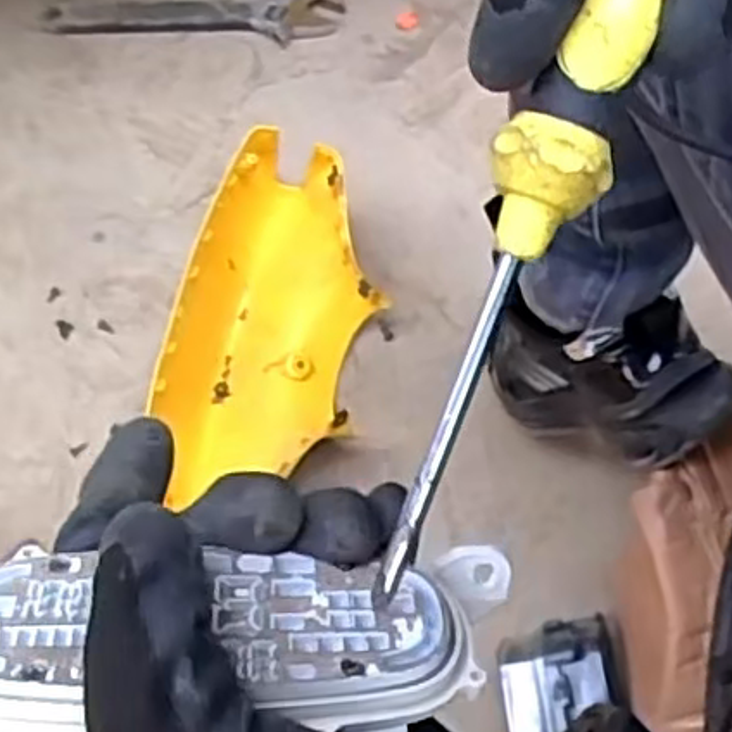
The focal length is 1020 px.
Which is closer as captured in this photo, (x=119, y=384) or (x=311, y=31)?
(x=119, y=384)

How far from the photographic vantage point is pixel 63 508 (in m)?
0.798

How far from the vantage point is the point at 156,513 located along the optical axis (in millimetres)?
242

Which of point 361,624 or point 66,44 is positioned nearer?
point 361,624

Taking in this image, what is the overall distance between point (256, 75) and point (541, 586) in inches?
21.49

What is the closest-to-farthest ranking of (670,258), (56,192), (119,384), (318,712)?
(318,712) < (670,258) < (119,384) < (56,192)

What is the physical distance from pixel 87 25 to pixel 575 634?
0.729 meters

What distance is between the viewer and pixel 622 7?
21.3cm

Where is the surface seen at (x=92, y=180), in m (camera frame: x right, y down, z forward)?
(-0.253, -0.172, 0.937)

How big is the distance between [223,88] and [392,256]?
25.0 cm

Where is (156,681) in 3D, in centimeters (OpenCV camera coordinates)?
(-4.1, 6.1, 20.6)

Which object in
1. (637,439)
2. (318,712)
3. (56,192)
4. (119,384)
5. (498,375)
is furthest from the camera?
(56,192)

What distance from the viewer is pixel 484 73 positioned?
21.7cm

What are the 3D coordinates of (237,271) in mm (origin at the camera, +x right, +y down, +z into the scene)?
(-108, -80, 854)

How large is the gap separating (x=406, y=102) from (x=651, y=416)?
0.464 metres

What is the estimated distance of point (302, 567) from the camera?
0.260 m

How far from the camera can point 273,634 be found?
243mm

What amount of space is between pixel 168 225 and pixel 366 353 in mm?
223

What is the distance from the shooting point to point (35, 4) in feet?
3.356

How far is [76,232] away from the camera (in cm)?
91.9

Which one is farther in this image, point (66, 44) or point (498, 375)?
point (66, 44)

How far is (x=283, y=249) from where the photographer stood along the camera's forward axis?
0.853 meters

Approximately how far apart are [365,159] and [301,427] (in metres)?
0.261
